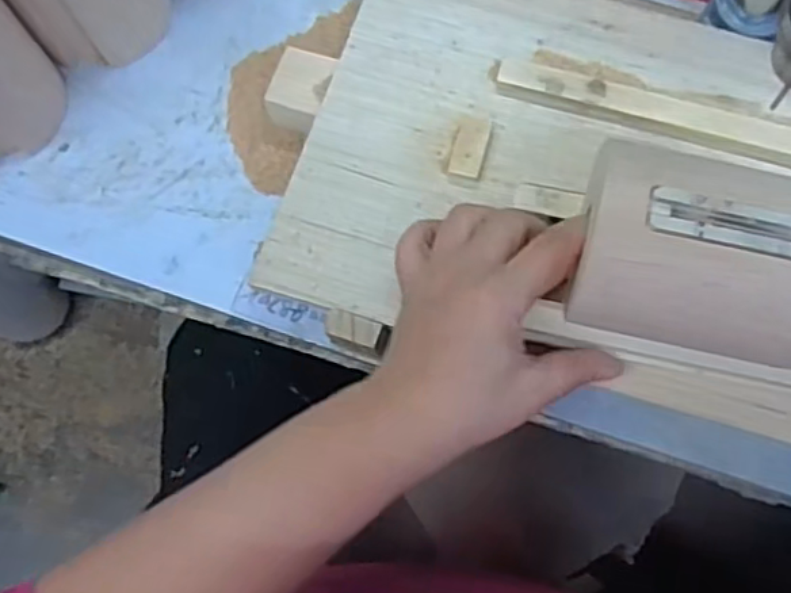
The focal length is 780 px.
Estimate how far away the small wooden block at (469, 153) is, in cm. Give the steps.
Edges: (476, 119), (460, 178)
Actual span ~ 3.1 cm
Span in pixels = sqrt((476 - 460)**2 + (178 - 119)**2) = 61 px
Depth = focal length * actual span / span in pixels = 780 * 3.1 / 61 = 39.6 cm
